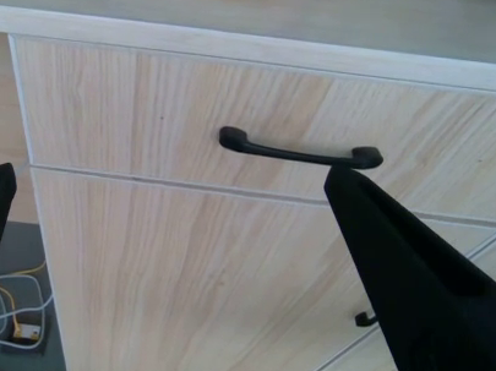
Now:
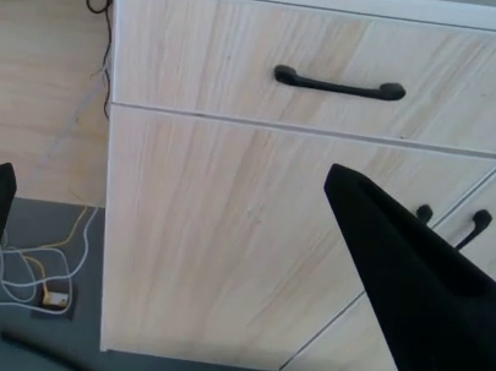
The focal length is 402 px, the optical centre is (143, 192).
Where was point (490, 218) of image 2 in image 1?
hidden
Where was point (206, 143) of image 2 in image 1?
[150, 207]
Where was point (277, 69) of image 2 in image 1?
[222, 131]
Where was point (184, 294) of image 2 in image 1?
[150, 346]
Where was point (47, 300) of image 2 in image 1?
[17, 333]
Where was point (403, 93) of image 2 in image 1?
[380, 160]
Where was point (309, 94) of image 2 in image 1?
[264, 161]
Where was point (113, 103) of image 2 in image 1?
[31, 165]
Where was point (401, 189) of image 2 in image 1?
hidden
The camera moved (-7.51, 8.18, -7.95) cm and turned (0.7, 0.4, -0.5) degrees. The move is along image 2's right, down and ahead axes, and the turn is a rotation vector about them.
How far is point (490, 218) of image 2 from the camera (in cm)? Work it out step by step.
Match in image 1: hidden, so can't triangulate
Estimated depth ≈ 51.9 cm
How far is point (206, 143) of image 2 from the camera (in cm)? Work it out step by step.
Match in image 1: (150, 207)
Lens distortion: small
Without the rotation = (150, 207) rotated by (-0.7, -0.4, 0.5) degrees = (147, 212)
Parallax in y = 212 - 143 = 69 px
Pixels from centre = 212 - 192 = 20 px
Depth = (focal length × move down - pixels from centre × move ahead) / parallax = (402 × 8.18 - 20 × (-7.95)) / 69 = (3288.36 - (-159)) / 69 = 3447.36 / 69 = 50.0 cm
